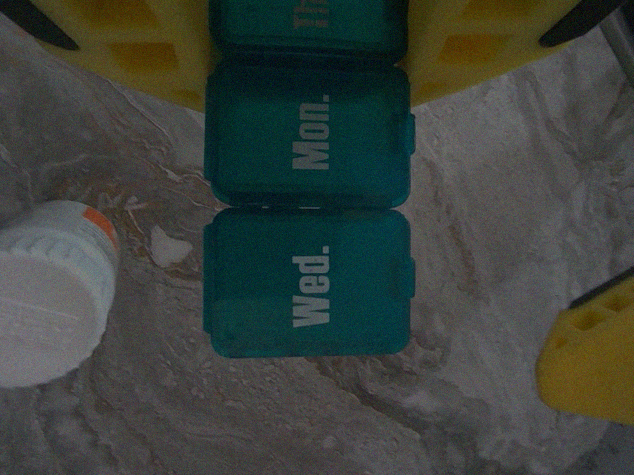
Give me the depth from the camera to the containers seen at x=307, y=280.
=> 7.3cm
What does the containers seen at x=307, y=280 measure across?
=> 2.7cm
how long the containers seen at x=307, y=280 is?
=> 4.0cm
